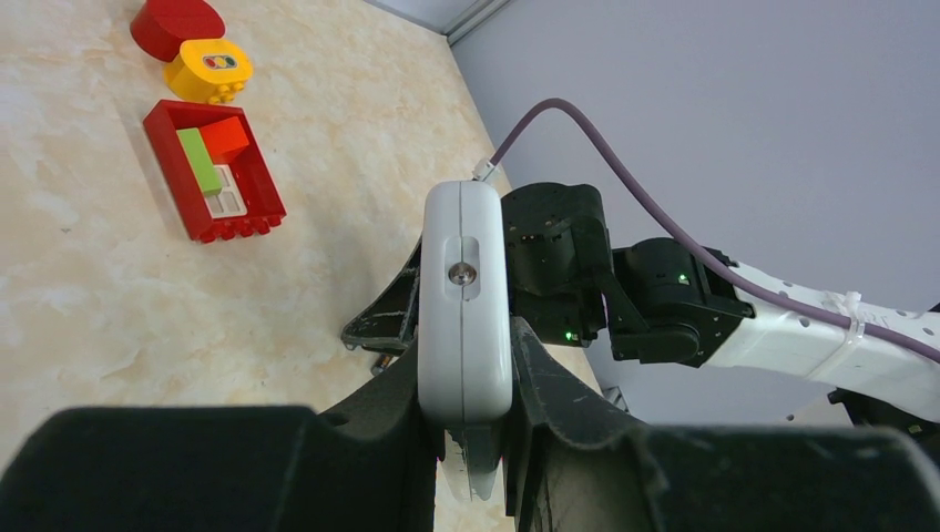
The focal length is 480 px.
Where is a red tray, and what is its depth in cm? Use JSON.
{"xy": [174, 115], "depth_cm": 34.4}
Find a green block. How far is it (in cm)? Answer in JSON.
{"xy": [191, 139], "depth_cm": 35.1}
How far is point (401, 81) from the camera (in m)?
0.68
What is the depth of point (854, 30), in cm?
63.3
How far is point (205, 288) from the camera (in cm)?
34.3
